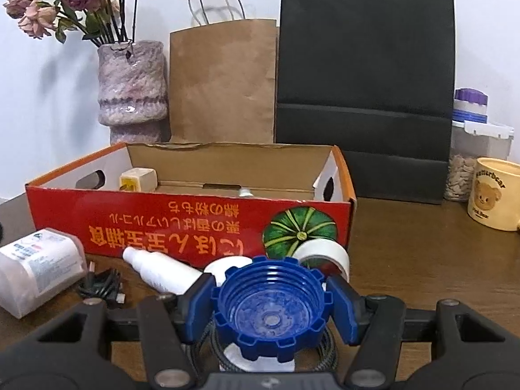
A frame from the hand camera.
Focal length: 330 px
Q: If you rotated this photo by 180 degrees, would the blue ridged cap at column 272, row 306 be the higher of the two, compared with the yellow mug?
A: yes
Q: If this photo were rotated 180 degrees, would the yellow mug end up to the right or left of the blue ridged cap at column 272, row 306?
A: left
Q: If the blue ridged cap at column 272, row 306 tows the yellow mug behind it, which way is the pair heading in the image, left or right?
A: left
